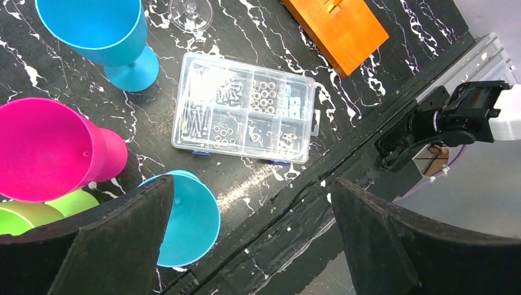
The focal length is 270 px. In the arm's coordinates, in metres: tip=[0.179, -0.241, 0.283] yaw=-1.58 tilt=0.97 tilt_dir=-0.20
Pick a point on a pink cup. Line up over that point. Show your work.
Pink cup: pixel (43, 150)
Spot straight below the gripper: (207, 173)
Offset right in the picture ≈ -0.175 m
Offset up in the picture ≈ 0.024 m
Picture right, in the arm's axes = (cos(yaw), sin(yaw)) = (cos(-1.58), sin(-1.58)) = (-0.009, -1.000)
Picture up, in the arm's axes = (-sin(yaw), cos(yaw)) = (1.000, -0.009)
Move = offset right × picture right + offset up × picture up = -0.175 × (-0.009, -1.000) + 0.024 × (1.000, -0.009) = (0.026, 0.175) m
New position = tip + move = (0.179, -0.241) + (0.026, 0.175) = (0.205, -0.066) m
Distance to move = √(0.026² + 0.175²) = 0.177 m
Already lined up (within 0.02 m)? 0.177 ≥ 0.02, so no
